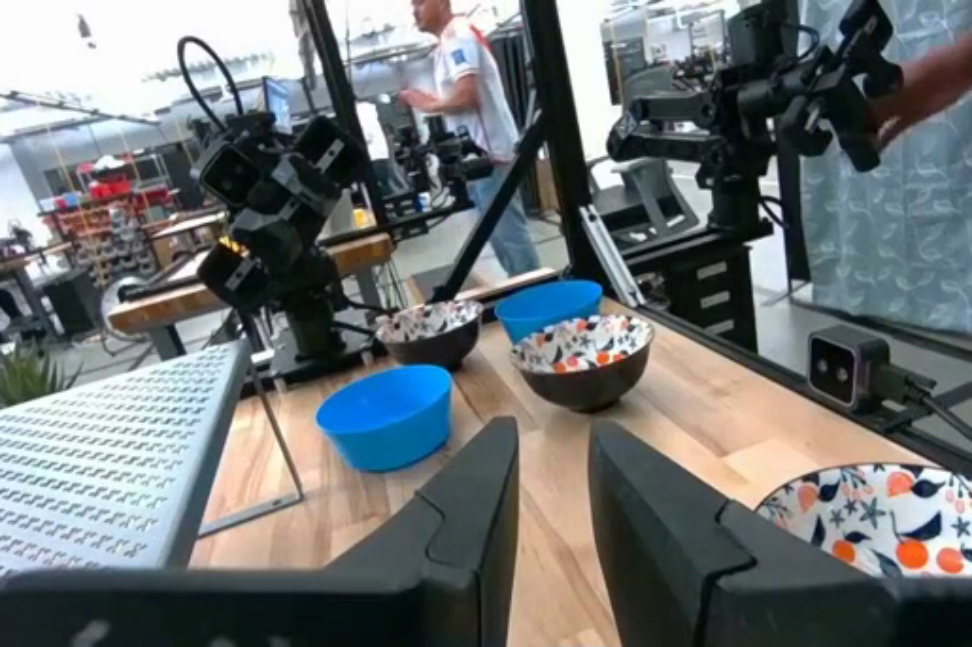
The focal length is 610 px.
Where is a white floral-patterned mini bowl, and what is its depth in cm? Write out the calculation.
Pixel: (425, 336)
Endpoints: (376, 335), (478, 335)
Span in pixels = 478 - 376 = 102 px
True span ≈ 12.7 cm
Distance from the camera = focal length · true span / span in pixels = 610 · 12.7 / 102 = 76.0 cm
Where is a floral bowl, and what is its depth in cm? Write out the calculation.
Pixel: (569, 355)
Endpoints: (514, 364), (646, 364)
Span in pixels = 646 - 514 = 132 px
True span ≈ 12.8 cm
Distance from the camera = focal length · true span / span in pixels = 610 · 12.8 / 132 = 59.2 cm
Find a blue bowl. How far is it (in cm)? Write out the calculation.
Pixel: (387, 434)
Endpoints: (330, 440), (450, 400)
Span in pixels = √((450 - 330)² + (440 - 400)²) = 126 px
True span ≈ 10.8 cm
Distance from the camera = focal length · true span / span in pixels = 610 · 10.8 / 126 = 52.3 cm
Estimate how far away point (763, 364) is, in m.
0.597
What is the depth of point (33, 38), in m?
3.790
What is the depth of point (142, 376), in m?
0.391
